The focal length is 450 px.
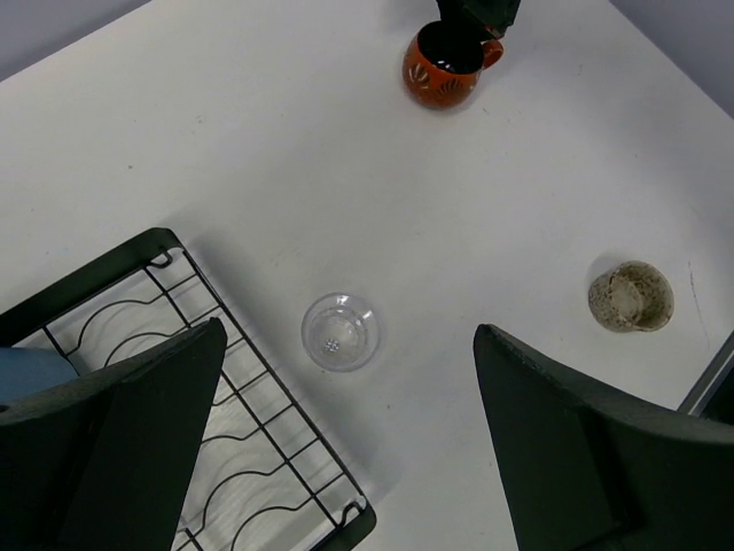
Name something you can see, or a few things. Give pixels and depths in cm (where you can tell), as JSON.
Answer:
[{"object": "loose glass", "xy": [340, 333]}, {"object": "low cup", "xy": [629, 296], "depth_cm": 47.9}]

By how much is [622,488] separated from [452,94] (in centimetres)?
46.4

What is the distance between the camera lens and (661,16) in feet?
1.961

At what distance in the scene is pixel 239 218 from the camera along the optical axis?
1.430 ft

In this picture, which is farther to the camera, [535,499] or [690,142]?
[690,142]

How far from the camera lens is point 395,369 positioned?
42.5 centimetres

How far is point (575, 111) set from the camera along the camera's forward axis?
1.759 feet

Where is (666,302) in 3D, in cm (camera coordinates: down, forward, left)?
(2.4, 45.2, -30.6)

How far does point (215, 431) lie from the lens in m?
0.383

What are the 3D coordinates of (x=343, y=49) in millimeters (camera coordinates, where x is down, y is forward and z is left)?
(-257, 502, 25)

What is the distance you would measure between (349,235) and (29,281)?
29.0 centimetres

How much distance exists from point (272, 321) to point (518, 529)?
334 millimetres

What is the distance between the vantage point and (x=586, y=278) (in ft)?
1.584

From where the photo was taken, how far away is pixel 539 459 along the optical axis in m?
0.095

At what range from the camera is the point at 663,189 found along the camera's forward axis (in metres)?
0.529

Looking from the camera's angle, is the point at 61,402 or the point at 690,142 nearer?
the point at 61,402

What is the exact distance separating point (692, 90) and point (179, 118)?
0.632 meters

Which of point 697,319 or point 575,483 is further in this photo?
point 697,319
